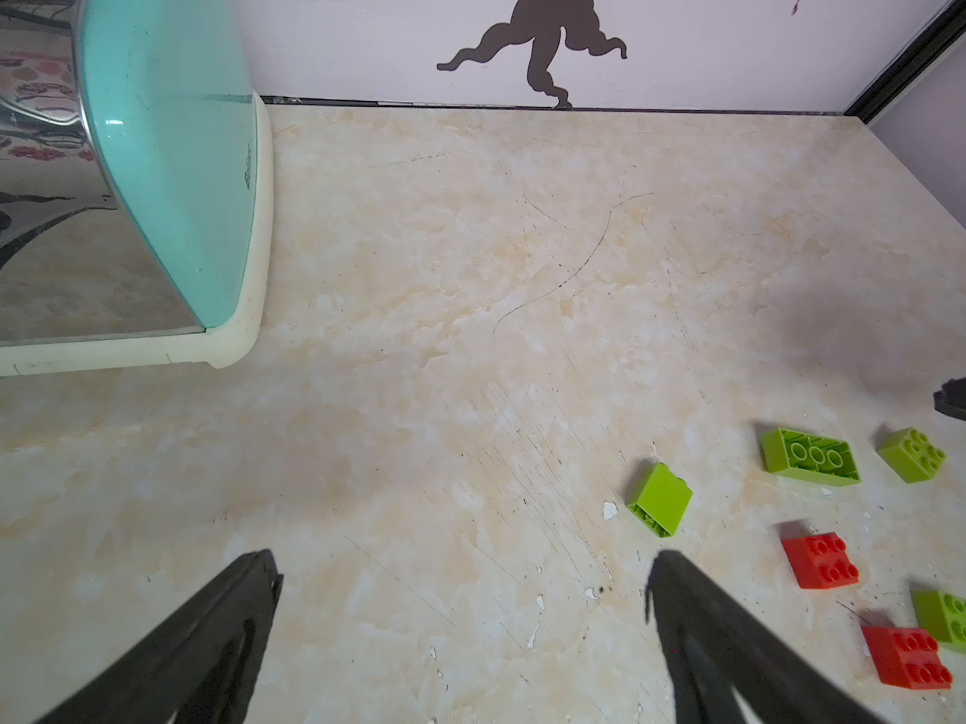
The lime green brick at column 811, row 458 right or left of gripper?
right
From the camera's view, to reach the narrow lime-green brick at column 662, row 499, which way must the lime green brick at column 811, row 458 travel horizontally?
left
